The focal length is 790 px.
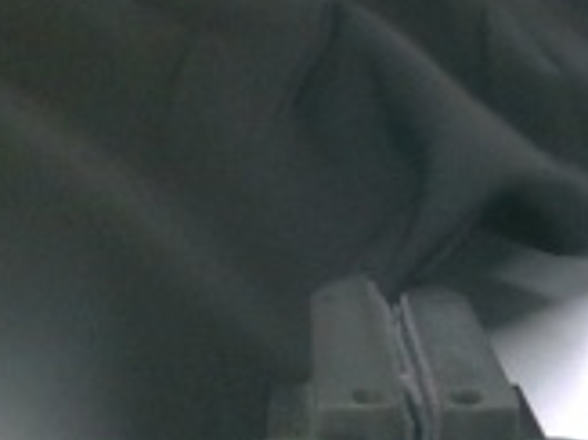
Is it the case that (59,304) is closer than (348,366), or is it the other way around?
(348,366)

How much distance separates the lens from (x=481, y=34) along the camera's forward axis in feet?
0.55

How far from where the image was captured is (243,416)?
12.1cm

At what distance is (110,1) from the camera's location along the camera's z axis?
0.18 meters

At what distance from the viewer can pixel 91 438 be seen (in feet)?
0.41

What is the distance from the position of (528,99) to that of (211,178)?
66mm

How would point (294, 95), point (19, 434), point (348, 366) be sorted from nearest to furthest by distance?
point (348, 366) → point (19, 434) → point (294, 95)

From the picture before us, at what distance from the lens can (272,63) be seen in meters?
0.16

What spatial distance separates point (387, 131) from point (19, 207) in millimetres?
72

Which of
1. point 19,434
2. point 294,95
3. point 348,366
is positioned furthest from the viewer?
point 294,95

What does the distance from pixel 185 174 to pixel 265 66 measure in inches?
1.15

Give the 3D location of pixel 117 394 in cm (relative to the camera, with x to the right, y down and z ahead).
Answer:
(-2.9, 2.9, 12.8)

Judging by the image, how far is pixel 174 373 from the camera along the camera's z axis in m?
0.13

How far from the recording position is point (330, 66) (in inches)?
6.39

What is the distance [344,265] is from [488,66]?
0.190ft

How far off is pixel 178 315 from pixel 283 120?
46 mm

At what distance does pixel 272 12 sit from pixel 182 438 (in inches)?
3.61

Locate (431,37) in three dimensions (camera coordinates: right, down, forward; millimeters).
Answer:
(29, -38, 169)

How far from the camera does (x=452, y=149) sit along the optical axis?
0.454 feet

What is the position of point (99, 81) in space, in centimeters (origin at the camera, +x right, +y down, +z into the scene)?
(-4.1, -2.9, 17.0)

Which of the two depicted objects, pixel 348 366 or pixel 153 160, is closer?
pixel 348 366

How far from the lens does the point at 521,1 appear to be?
0.566ft

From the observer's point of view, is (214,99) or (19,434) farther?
(214,99)
